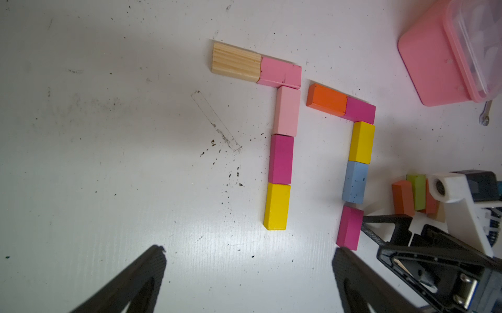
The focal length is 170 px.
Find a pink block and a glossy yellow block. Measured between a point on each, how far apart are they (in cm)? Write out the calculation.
Pink block: at (281, 73), depth ~ 23.1 cm
Glossy yellow block: at (361, 142), depth ~ 27.5 cm
Difference across the image ~ 15.7 cm
Depth difference = 27.5 - 23.1 = 4.4 cm
Straight-line distance = sqrt(difference across the image**2 + depth difference**2) = sqrt(15.7**2 + 4.4**2) = 16.3 cm
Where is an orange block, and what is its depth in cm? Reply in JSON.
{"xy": [327, 99], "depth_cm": 25.4}
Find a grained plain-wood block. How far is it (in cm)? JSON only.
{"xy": [235, 65], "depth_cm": 21.4}
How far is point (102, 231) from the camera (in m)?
0.19
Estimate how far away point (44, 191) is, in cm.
17.3
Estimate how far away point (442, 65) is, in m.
0.28
